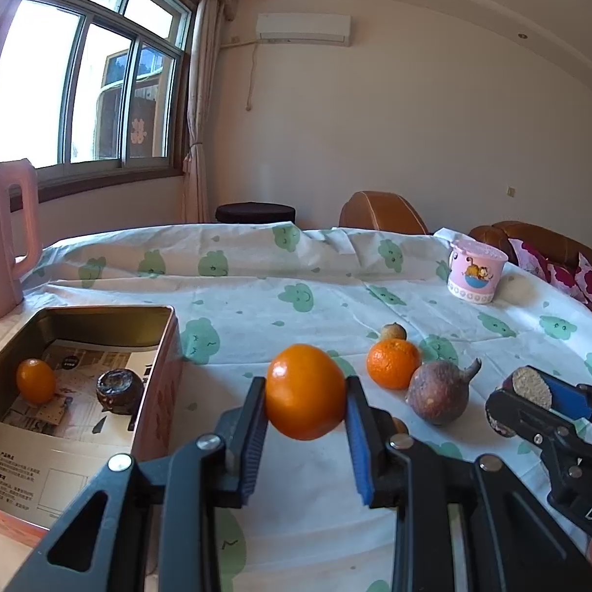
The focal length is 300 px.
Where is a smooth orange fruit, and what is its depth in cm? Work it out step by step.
Location: (305, 391)
Edge pixels: (264, 392), (345, 392)
Span in pixels = 345 - 264 = 81 px
Actual span: about 3.0 cm
Distance from the camera = focal length * actual span / span in pixels = 300 * 3.0 / 81 = 11.1 cm
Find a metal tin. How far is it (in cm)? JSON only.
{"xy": [158, 367], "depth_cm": 16.8}
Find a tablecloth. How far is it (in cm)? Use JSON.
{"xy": [315, 298], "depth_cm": 37.5}
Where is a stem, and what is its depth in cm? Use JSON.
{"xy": [439, 391], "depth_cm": 18.4}
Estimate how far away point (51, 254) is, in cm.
34.0
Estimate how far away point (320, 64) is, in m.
1.887
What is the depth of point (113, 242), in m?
0.378
